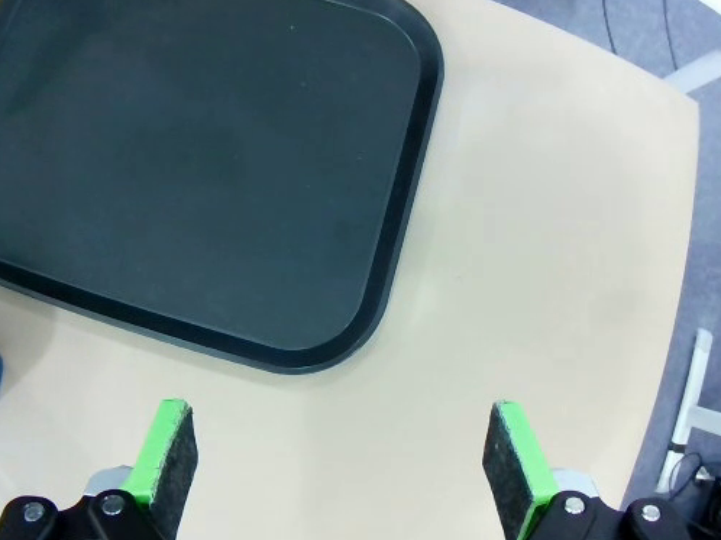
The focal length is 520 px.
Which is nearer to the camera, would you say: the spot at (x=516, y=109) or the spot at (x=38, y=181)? Looks like the spot at (x=38, y=181).
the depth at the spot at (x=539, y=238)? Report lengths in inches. Somewhere near 13.9 inches.
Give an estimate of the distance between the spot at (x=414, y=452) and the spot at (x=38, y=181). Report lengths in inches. That's roughly 12.6 inches.
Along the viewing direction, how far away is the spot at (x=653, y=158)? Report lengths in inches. Roughly 14.6 inches from the viewpoint.
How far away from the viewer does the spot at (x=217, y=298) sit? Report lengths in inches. Approximately 12.7 inches.
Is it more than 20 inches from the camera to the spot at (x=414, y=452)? no
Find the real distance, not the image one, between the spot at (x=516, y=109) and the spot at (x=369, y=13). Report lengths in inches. About 4.9 inches, straight-line.
